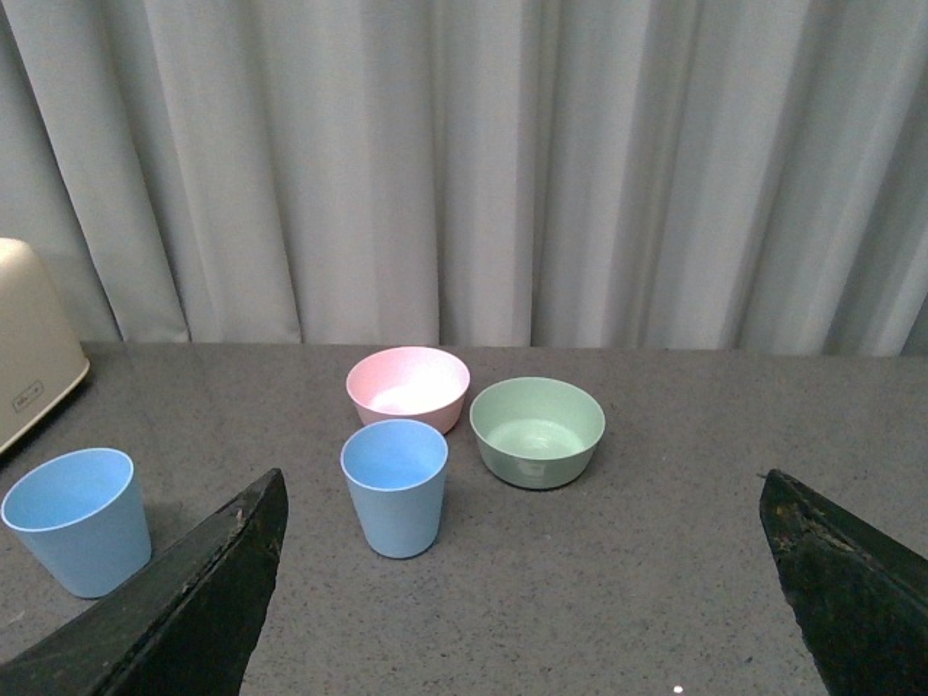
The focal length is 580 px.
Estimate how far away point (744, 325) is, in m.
0.735
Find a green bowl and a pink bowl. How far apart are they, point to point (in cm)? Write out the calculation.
Green bowl: at (540, 427), depth ≈ 56.2 cm
Pink bowl: at (416, 383), depth ≈ 61.7 cm
Gap across the image ≈ 13.0 cm
Depth gap = 61.7 − 56.2 = 5.5 cm
Total distance = √(gap across the image² + depth gap²) = √(13.0² + 5.5²) = 14.1 cm
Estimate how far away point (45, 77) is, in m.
0.539
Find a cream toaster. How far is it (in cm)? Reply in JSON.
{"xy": [44, 361], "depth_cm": 57.0}
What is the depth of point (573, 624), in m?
0.384
